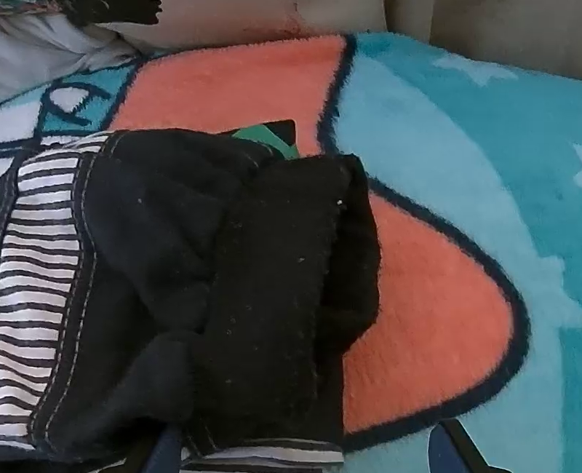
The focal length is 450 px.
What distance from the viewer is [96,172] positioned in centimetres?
14.4

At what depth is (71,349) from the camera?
122 mm

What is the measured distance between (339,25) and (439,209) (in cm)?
14.1

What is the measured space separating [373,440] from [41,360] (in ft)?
0.384

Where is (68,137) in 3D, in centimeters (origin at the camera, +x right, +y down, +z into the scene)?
(-13.5, -6.4, 24.6)

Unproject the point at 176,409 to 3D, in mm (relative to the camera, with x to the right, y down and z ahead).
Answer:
(-29, 43, 104)

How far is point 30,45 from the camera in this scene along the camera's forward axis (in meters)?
0.257

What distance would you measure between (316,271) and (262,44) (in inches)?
7.49

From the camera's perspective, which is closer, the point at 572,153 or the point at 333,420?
the point at 333,420

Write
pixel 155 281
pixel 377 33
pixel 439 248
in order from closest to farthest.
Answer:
pixel 155 281
pixel 439 248
pixel 377 33

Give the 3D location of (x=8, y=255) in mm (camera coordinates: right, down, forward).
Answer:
(-104, 3, 141)

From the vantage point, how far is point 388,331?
0.560 ft

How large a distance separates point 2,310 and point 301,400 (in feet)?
0.356

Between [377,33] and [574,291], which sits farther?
[377,33]

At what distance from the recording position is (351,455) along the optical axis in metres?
0.143

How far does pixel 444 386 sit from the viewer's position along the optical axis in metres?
0.156

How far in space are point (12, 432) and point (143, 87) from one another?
0.721 ft

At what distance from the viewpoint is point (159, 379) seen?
0.355 feet

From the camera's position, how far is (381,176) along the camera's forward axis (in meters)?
0.213

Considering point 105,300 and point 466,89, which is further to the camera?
point 466,89

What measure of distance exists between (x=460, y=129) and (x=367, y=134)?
5.4 cm

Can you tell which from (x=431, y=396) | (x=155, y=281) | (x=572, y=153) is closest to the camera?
(x=155, y=281)

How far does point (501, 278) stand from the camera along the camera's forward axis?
0.181 metres
